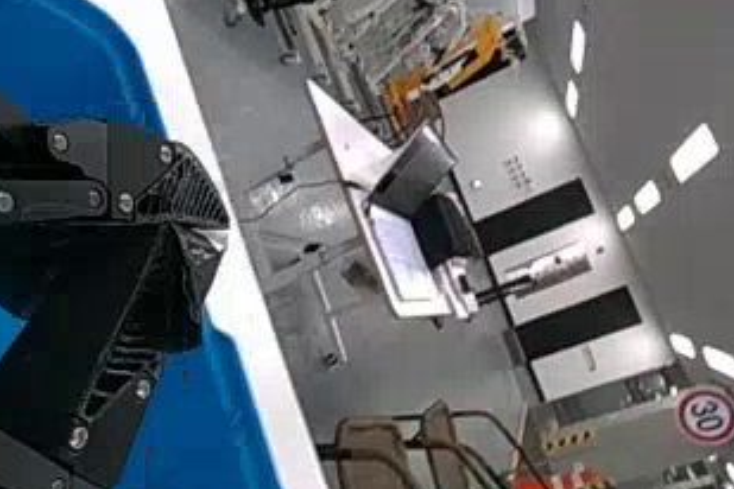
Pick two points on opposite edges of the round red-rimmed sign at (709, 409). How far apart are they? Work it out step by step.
Real span: about 47.7 cm
Edges: (709, 388), (709, 445)
Span in pixels = 445 - 388 = 57 px
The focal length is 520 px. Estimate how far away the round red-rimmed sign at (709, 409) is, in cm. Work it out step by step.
Depth = focal length * real span / span in pixels = 520 * 47.7 / 57 = 435.2 cm
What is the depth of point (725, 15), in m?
3.45
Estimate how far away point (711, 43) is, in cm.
377.7
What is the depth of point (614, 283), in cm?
816.6
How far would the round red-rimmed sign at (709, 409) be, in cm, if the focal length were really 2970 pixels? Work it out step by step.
Depth = focal length * real span / span in pixels = 2970 * 47.7 / 57 = 2485.4 cm
